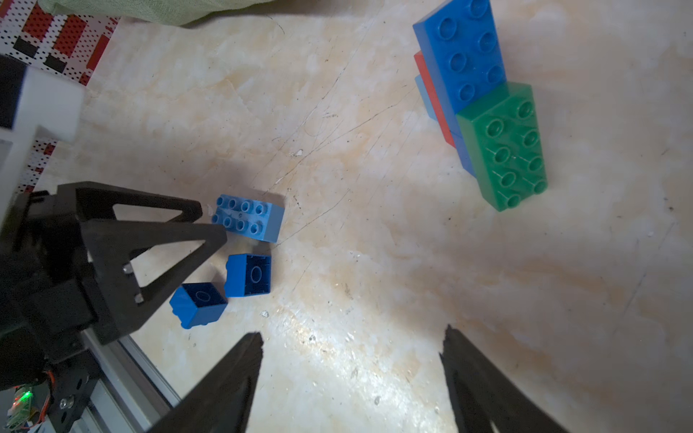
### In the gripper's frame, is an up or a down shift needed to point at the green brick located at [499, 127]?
Up.

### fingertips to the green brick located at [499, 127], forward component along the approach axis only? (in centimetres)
7.3 centimetres.

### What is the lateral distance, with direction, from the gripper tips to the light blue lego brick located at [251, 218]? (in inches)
Left 3.6 inches.

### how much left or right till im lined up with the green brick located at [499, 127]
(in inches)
Right 3.1 inches.

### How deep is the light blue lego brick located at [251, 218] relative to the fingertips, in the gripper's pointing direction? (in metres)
0.133 metres.

